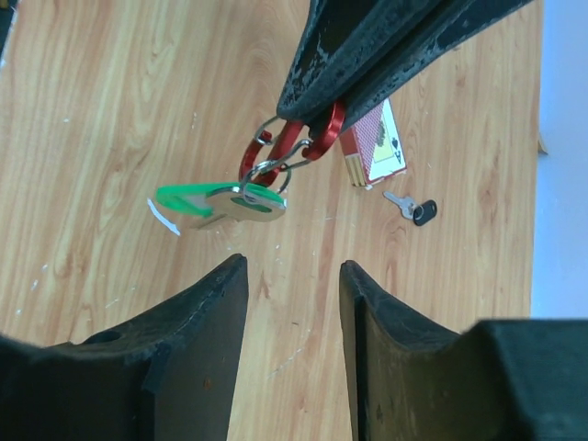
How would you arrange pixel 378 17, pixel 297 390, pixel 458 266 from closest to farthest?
pixel 378 17 < pixel 297 390 < pixel 458 266

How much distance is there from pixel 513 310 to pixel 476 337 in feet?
2.11

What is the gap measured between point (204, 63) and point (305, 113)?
0.777 feet

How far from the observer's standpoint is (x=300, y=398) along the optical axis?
13.65 inches

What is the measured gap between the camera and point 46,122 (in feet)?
0.81

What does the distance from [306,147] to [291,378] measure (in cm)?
28.4

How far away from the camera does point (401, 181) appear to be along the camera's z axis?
0.44 meters

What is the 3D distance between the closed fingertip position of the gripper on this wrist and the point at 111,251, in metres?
0.17

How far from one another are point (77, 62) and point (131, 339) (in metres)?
0.24

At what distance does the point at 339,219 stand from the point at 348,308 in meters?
0.28

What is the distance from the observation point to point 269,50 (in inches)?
13.56

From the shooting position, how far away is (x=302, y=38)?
10.8cm

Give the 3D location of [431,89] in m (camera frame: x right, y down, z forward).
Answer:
(0.172, -0.164, 0.484)

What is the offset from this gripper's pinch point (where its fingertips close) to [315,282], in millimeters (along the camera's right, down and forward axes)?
(21, 40, 213)

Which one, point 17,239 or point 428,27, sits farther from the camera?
point 17,239

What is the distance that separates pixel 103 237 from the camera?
26.1 cm

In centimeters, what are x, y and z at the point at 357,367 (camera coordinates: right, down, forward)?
(1.4, 3.1, 8.4)

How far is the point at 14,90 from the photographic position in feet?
0.78

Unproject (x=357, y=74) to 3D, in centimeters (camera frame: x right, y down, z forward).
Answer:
(1.6, -3.5, 9.5)

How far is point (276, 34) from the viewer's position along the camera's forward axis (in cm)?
35.0

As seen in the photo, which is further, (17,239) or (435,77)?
(435,77)

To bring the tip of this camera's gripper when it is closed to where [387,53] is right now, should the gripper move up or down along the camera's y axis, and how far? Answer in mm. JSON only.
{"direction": "up", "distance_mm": 56}

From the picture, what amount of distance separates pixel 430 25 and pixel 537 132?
70.2cm

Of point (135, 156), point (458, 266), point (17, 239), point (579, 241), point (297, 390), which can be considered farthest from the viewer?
point (579, 241)

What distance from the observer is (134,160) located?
27.5 cm

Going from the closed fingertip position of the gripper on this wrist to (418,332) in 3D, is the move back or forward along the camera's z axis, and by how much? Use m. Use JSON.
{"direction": "back", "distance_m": 0.072}

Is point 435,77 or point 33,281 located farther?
point 435,77
